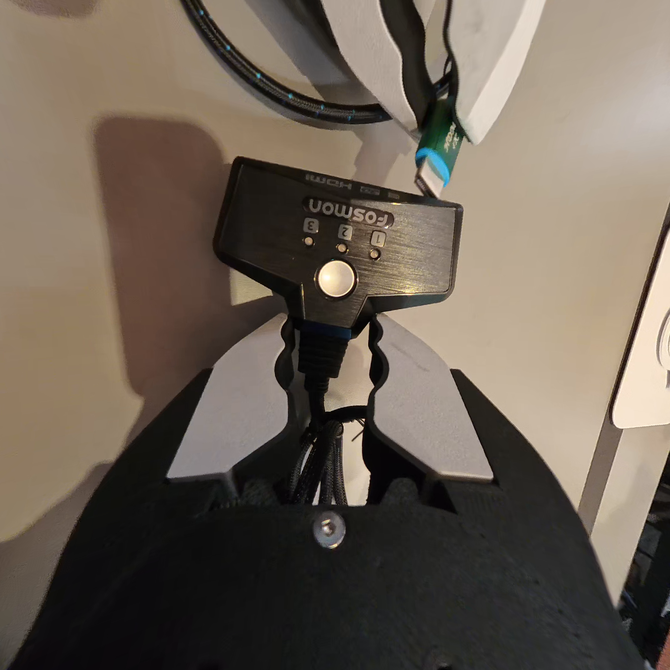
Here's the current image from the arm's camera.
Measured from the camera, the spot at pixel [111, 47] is 4.2 in away.
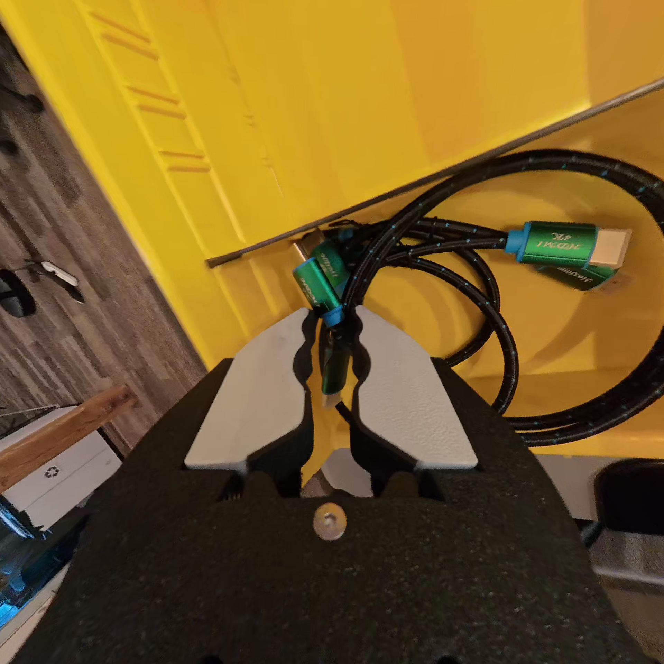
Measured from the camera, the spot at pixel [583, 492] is 8.0 in away.
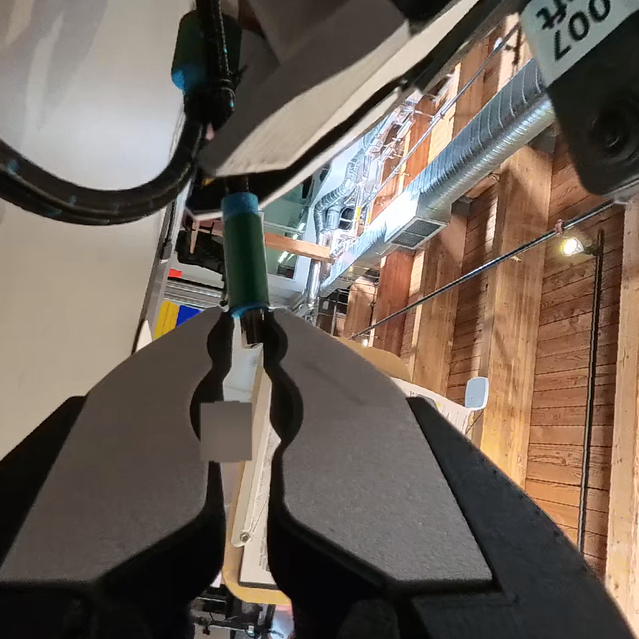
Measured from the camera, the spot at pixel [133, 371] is 3.8 in away.
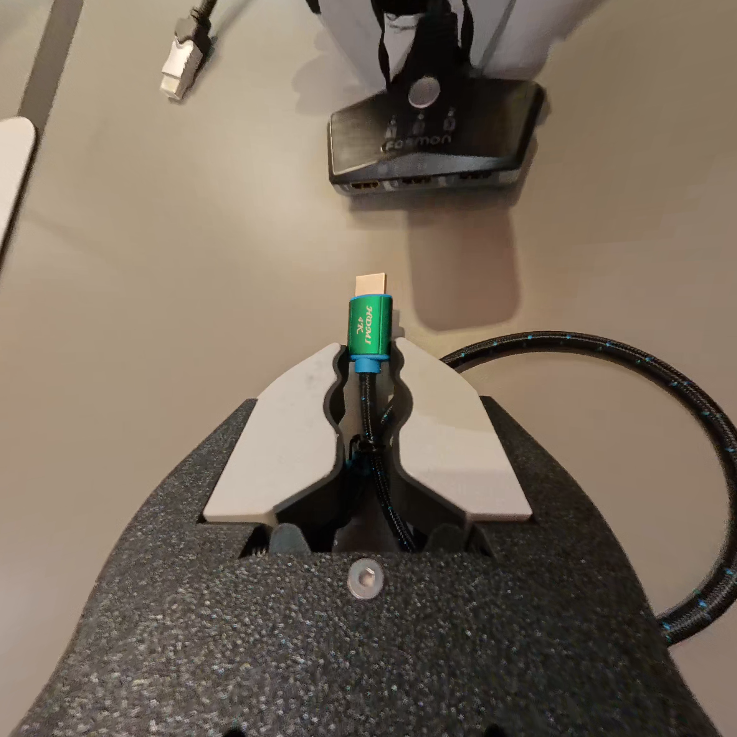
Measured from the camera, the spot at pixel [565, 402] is 5.0 in away.
